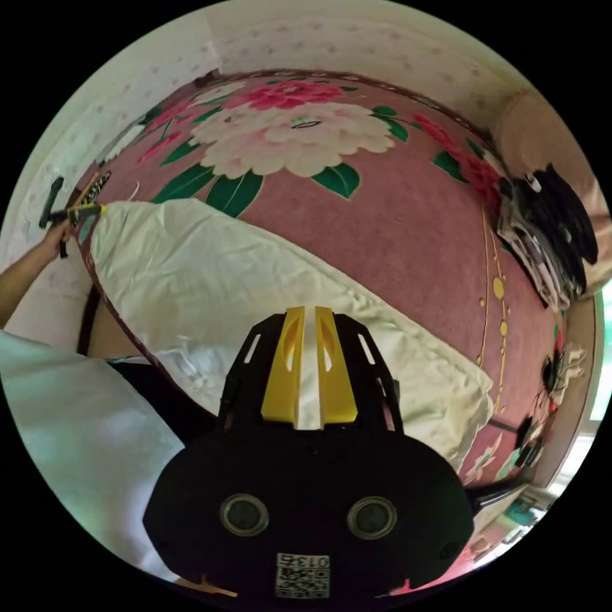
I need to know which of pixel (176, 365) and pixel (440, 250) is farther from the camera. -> Pixel (440, 250)
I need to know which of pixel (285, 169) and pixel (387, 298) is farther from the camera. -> Pixel (285, 169)
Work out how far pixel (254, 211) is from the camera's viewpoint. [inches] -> Approximately 14.5 inches
